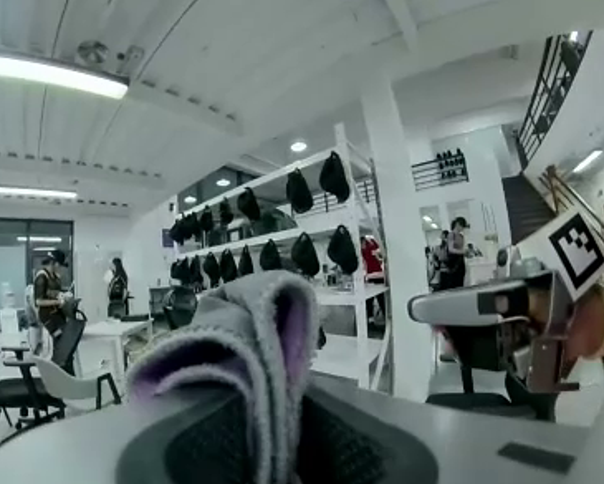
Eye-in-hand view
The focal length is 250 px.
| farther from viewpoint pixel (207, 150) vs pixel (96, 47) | pixel (207, 150) |
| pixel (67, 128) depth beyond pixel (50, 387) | 1.00 m |
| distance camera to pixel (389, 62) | 1.76 m |
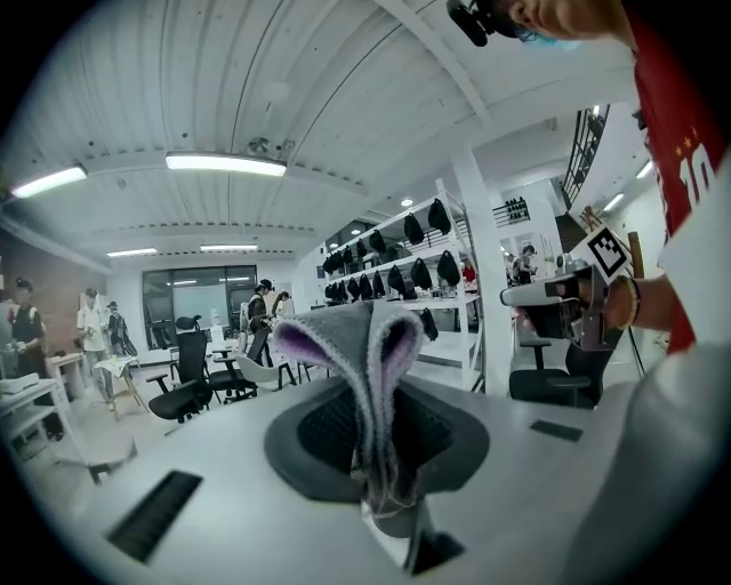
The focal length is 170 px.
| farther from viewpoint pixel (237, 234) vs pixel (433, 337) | pixel (237, 234) |
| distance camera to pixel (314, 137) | 1.48 m |
